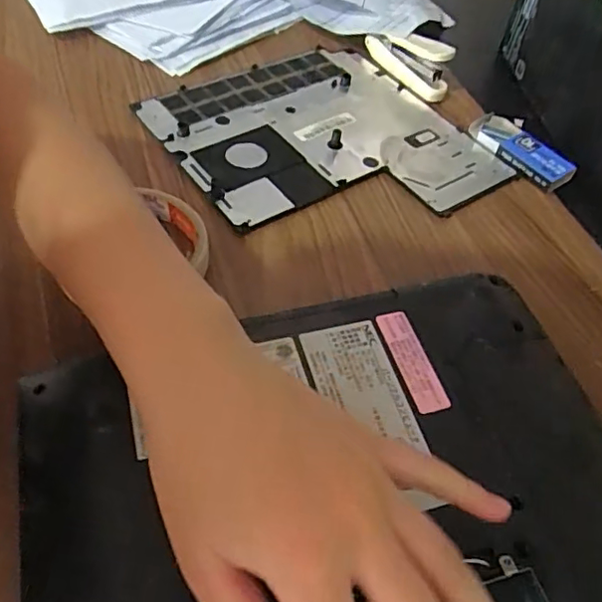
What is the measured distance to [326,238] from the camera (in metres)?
0.383

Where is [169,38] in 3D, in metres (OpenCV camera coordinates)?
(-0.114, -0.227, 0.491)

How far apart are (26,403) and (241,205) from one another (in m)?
0.183

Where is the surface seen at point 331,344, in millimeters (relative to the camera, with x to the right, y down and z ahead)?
(15, 22, 283)

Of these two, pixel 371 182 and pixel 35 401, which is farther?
pixel 371 182

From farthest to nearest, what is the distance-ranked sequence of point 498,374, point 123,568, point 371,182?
point 371,182 > point 498,374 > point 123,568

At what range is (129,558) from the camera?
0.221 meters

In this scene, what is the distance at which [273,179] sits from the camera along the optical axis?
402mm

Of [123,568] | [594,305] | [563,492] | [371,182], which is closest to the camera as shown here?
[123,568]

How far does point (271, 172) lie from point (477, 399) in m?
0.219

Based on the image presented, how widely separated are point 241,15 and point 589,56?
0.303 m

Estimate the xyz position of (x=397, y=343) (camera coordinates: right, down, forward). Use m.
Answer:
(0.049, 0.022, 0.287)

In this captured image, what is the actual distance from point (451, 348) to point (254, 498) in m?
0.152

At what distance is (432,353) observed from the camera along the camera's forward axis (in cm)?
28.8

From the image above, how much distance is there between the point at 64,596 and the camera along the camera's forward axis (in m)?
0.217

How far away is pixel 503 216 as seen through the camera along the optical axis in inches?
15.86

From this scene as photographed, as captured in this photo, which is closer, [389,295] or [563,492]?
[563,492]

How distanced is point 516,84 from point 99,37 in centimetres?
37.6

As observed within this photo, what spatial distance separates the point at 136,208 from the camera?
246 millimetres

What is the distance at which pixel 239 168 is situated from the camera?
40.6 cm

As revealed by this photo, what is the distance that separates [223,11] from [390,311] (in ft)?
1.224

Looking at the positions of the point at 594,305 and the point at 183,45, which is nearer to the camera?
the point at 594,305

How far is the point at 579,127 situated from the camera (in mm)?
445
